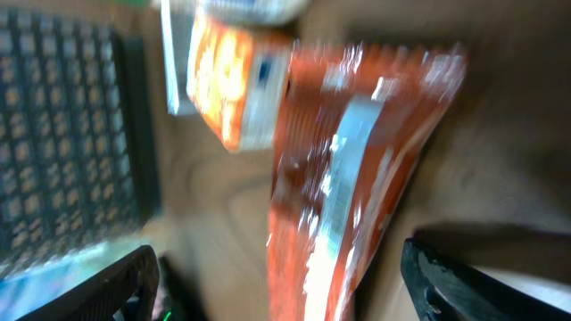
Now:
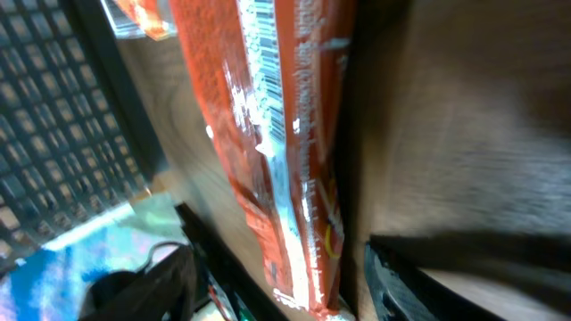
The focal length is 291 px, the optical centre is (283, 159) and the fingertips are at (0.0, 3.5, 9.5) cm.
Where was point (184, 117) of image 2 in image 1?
[205, 185]
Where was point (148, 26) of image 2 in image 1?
[228, 139]
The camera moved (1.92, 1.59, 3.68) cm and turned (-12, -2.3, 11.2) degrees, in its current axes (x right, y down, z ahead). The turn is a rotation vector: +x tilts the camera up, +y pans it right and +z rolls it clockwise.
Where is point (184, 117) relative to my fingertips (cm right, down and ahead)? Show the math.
In image 1: (205, 185)
Lens distortion: small
Without the rotation = (205, 185) rotated by (12, 2.3, -11.2) degrees = (218, 138)
Parallax in x = 218 − 184 = 34 px
Pixels from centre = 218 − 283 = -65 px
Depth = (focal length × move right − pixels from centre × move ahead) / parallax = (291 × 1.92 − (-65) × 3.68) / 34 = (558.72 − (-239.2)) / 34 = 797.92 / 34 = 23.5 cm
Right of the camera = (x − centre x) × depth / focal length = (184 − 283) × 23.5 / 291 = -8.0 cm
Down from the camera = (y − centre y) × depth / focal length = (117 − 159) × 23.5 / 291 = -3.4 cm
From the fingertips = (right, down, depth) − fingertips = (-8.0, -3.4, 23.5) − (0.0, 3.5, 9.5) = (-8.0, -6.9, 14.0) cm
Between the fingers? no
